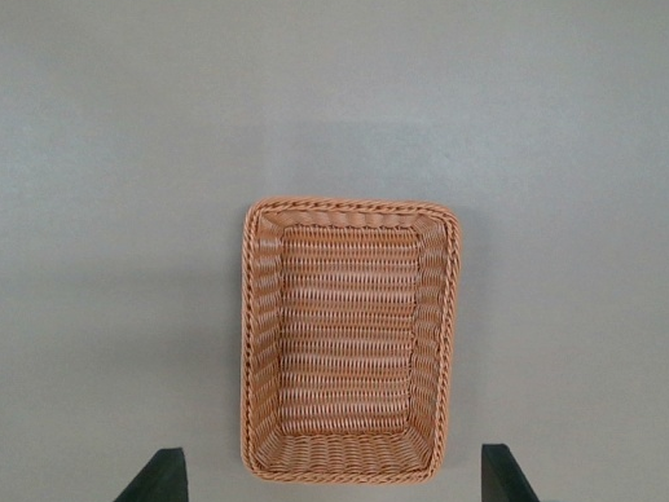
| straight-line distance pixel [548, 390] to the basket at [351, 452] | 27.0cm |
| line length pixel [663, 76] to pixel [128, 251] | 68.8cm |
